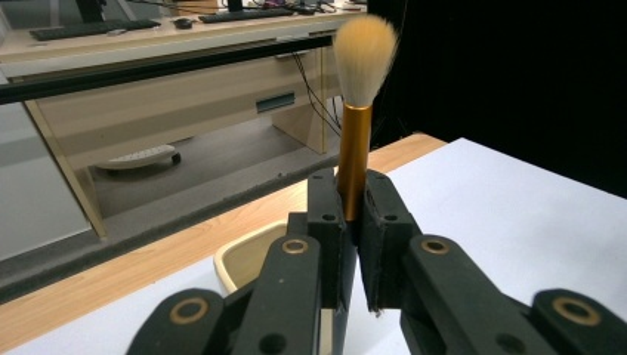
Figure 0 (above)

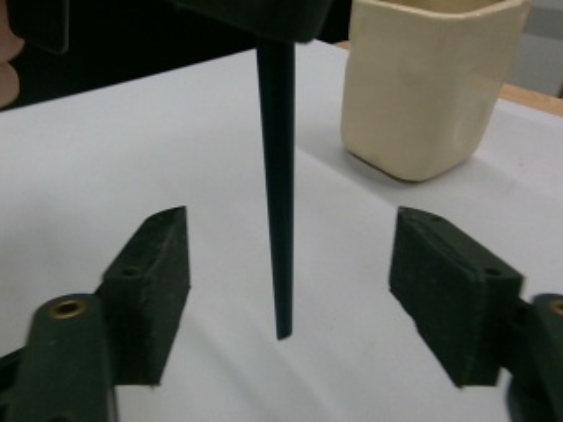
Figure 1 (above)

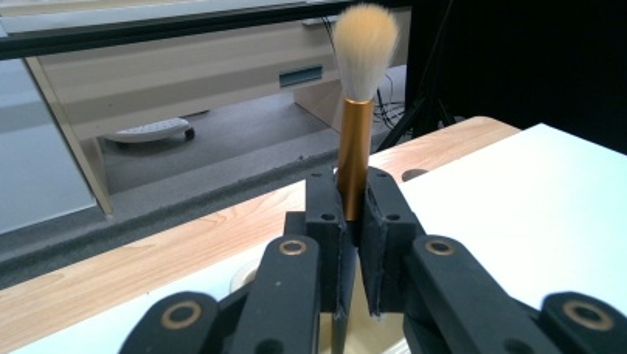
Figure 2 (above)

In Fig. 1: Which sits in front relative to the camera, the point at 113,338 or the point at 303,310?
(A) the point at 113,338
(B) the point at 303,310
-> A
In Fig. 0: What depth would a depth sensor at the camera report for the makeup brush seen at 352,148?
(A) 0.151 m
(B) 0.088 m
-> B
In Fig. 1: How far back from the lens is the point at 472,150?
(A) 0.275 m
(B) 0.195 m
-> A
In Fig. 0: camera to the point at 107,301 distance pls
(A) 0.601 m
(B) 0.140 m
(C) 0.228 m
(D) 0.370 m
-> D
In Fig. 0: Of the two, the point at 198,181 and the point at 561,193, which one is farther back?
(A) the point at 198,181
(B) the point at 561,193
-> A
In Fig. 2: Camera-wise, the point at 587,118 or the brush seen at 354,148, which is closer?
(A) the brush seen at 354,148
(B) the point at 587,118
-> A
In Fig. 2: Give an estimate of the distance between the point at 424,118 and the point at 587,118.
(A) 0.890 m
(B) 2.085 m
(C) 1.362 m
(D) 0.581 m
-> D
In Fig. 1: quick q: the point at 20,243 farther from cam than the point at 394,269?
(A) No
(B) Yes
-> B
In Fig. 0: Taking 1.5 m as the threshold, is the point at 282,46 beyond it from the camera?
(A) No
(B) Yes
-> A
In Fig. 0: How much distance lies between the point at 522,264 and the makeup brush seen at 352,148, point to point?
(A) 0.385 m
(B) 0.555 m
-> A
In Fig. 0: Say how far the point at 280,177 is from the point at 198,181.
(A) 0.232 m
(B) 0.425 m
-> B
